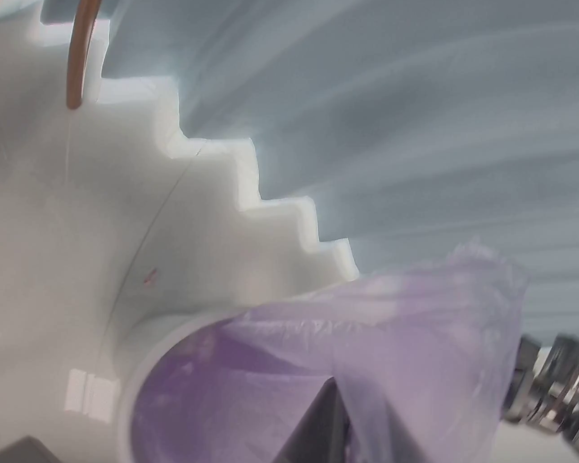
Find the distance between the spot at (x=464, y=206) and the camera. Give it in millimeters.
370 millimeters

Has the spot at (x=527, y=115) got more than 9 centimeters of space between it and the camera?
yep

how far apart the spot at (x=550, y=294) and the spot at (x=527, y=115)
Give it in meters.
0.705 meters

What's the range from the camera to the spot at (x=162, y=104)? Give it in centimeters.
41.2 centimeters

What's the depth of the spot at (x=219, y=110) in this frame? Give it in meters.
0.346 meters

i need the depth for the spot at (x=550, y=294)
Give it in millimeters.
435 millimeters

